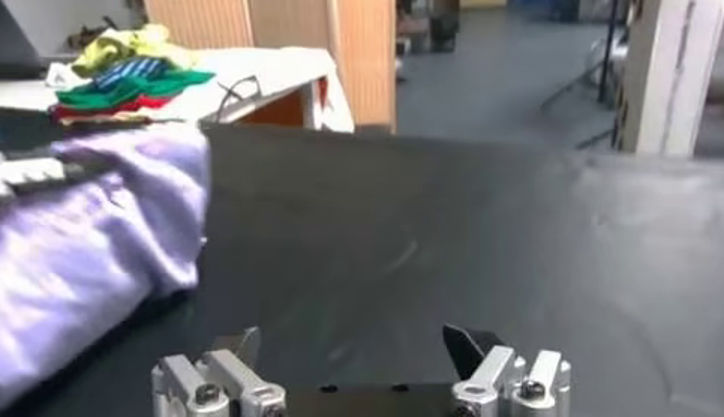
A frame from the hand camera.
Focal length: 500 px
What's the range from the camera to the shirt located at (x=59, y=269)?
28.4 centimeters

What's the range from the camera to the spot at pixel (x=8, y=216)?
26.7 centimeters

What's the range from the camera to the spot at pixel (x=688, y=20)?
106.3 centimeters

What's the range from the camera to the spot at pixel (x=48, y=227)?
28.2 centimeters

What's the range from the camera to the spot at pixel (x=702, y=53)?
107.9 centimeters

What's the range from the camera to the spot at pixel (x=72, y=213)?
29.3 centimeters

